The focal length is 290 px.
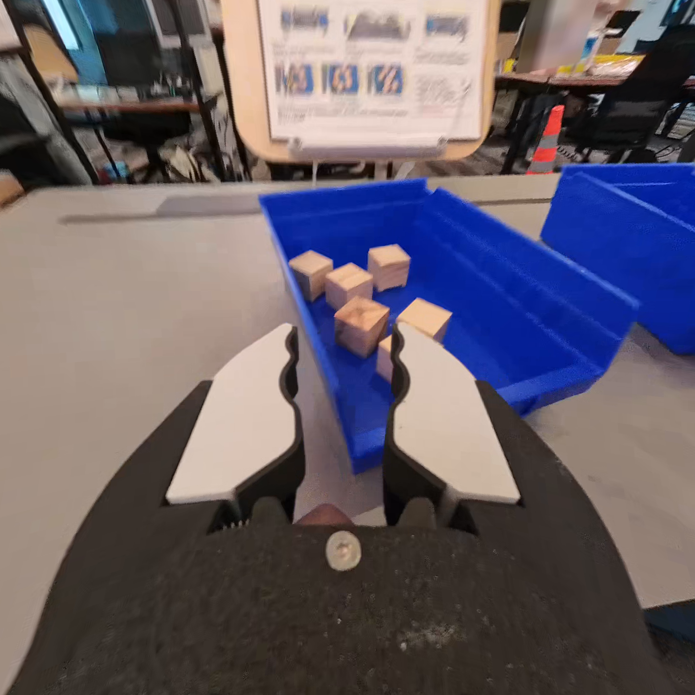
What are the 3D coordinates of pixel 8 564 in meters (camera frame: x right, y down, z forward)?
(-0.202, 0.129, 0.174)

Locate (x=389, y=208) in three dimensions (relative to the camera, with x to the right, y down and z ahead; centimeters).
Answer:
(5.4, -17.7, 37.6)

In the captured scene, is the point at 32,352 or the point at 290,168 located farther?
the point at 290,168

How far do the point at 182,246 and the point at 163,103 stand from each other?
200.5 cm

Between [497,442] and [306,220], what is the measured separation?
339mm

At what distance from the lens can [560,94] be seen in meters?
2.018

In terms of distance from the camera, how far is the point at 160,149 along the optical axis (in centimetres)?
243.2

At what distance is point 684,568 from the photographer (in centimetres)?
17.7

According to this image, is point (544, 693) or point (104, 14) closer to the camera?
point (544, 693)

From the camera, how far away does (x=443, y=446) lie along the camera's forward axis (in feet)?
0.234

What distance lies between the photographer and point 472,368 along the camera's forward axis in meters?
0.284

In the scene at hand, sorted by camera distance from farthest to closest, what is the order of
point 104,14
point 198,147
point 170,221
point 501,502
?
point 104,14 > point 198,147 > point 170,221 > point 501,502

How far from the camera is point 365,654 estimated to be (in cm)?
3.9

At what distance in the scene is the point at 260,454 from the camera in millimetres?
69

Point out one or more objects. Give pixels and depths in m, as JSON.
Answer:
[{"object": "printed sheet", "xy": [373, 74], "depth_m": 0.370}, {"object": "grey bench", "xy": [131, 300], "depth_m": 0.353}, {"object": "orange cone", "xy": [548, 142], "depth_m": 1.541}]

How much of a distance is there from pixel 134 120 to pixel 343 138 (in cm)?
259.6

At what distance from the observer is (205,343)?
0.305 m

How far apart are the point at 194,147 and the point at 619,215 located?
7.275 ft
